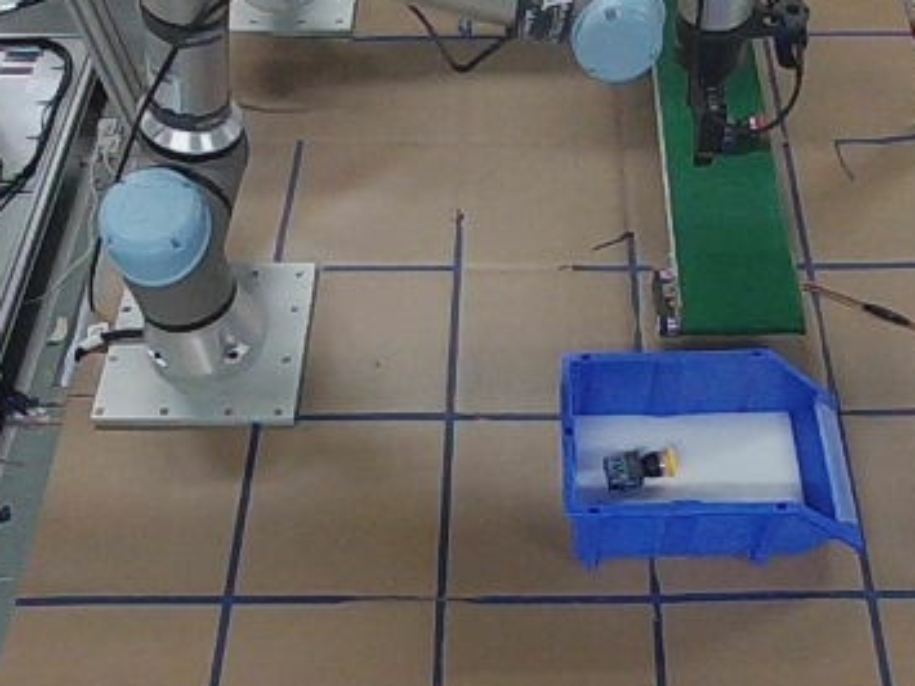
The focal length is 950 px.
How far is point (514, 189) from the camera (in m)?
1.368
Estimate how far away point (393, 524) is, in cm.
110.9
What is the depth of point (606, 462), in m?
1.091
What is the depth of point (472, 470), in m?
1.146
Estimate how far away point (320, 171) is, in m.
1.391
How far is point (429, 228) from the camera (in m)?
1.332
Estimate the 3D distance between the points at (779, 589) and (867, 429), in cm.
24.7
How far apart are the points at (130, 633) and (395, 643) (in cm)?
29.3
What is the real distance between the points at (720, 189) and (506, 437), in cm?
44.9
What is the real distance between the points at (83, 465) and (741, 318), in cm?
81.9
